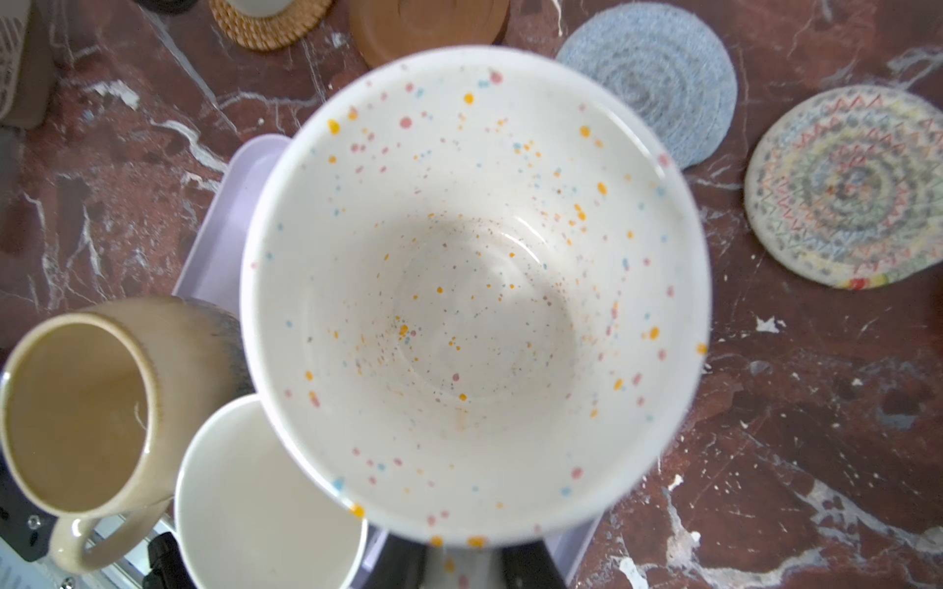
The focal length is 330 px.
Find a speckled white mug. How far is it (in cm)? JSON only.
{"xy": [476, 289], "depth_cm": 13.2}
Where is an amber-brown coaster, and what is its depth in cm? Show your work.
Position in the image: (394, 27)
Endpoints: (351, 33), (502, 33)
Apparent size = 502 - 351 = 151 px
Actual size ~ 10.3 cm
Depth = focal length * actual size / apparent size = 330 * 10.3 / 151 = 22.5 cm
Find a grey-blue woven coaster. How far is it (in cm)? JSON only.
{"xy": [643, 47], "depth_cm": 20.3}
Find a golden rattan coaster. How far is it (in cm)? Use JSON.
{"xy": [270, 33], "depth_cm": 24.4}
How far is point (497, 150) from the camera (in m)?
0.087
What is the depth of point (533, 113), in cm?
7.5
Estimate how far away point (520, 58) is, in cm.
6.7
